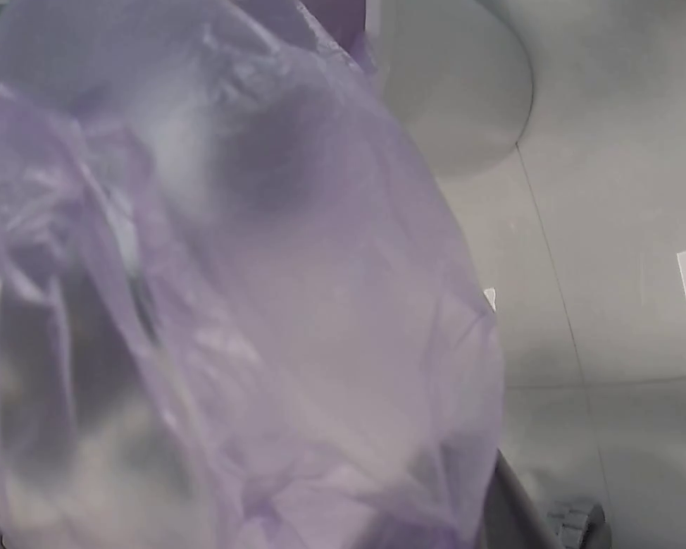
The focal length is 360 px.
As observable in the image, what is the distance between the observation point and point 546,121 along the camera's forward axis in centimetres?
28.6

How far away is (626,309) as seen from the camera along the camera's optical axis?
25.6 centimetres

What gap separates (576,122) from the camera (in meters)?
0.262

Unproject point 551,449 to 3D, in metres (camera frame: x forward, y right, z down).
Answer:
(0.346, 0.226, 0.209)

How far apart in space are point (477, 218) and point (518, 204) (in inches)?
2.10

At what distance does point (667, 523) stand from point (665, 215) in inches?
14.21

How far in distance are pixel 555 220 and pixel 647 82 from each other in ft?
0.496

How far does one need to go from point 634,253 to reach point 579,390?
0.156 m

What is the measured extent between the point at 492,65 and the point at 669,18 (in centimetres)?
16.6

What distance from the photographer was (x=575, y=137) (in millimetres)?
266

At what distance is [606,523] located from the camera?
0.310 m

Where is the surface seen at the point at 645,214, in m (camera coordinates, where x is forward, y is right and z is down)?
(0.227, 0.246, -0.050)

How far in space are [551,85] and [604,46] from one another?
63 millimetres

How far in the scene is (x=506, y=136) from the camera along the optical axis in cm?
29.1

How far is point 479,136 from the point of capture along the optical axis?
274mm

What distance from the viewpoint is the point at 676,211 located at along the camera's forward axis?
0.676 feet

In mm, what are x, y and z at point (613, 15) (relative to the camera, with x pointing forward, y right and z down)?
(213, 220, -235)

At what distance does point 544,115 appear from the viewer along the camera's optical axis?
0.287 m
